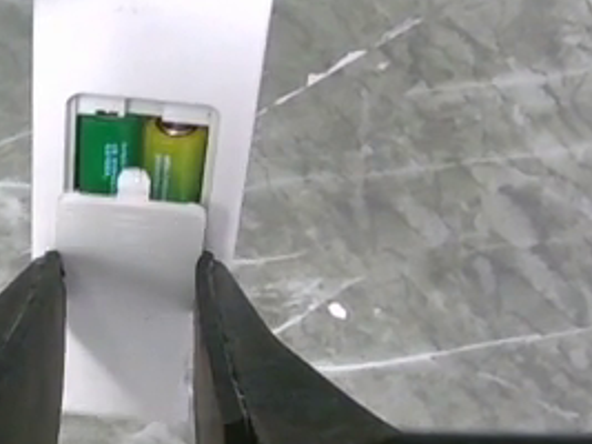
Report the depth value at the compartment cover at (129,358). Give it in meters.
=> Approx. 0.161 m
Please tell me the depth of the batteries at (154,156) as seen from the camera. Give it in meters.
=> Approx. 0.140 m
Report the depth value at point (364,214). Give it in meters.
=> Approx. 0.336 m
